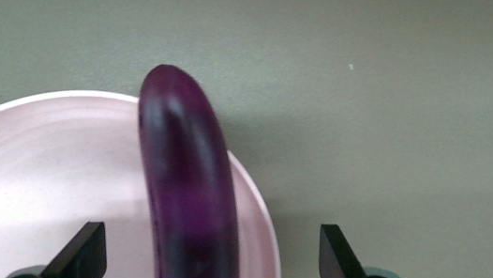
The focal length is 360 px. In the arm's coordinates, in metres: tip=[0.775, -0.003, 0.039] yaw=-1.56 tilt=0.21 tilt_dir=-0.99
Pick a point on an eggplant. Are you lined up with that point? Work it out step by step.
Eggplant: at (186, 202)
Where the gripper would land: (214, 230)
Error right in the image ≈ -0.013 m
Error up in the image ≈ 0.016 m
Image right, in the arm's axes = (cos(yaw), sin(yaw)) = (cos(-1.56), sin(-1.56)) = (0.011, -1.000)
Image up, in the arm's axes = (-sin(yaw), cos(yaw)) = (1.000, 0.011)
Move = error right × image right + error up × image up = -0.013 × (0.011, -1.000) + 0.016 × (1.000, 0.011) = (0.016, 0.013) m
Target = tip + move = (0.775, -0.003) + (0.016, 0.013) = (0.791, 0.010) m
Length of the move = √(0.016² + 0.013²) = 0.021 m
Lined up (within 0.02 m)? 0.021 ≥ 0.02, so no
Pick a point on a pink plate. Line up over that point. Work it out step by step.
Pink plate: at (28, 174)
Where the gripper would land: (214, 230)
Error right in the image ≈ -0.092 m
Error up in the image ≈ 0.023 m
Image right, in the arm's axes = (cos(yaw), sin(yaw)) = (cos(-1.56), sin(-1.56)) = (0.011, -1.000)
Image up, in the arm's axes = (-sin(yaw), cos(yaw)) = (1.000, 0.011)
Move = error right × image right + error up × image up = -0.092 × (0.011, -1.000) + 0.023 × (1.000, 0.011) = (0.022, 0.092) m
Target = tip + move = (0.775, -0.003) + (0.022, 0.092) = (0.797, 0.089) m
Length of the move = √(0.022² + 0.092²) = 0.095 m
Lined up already (within 0.02 m)? 0.095 ≥ 0.02, so no
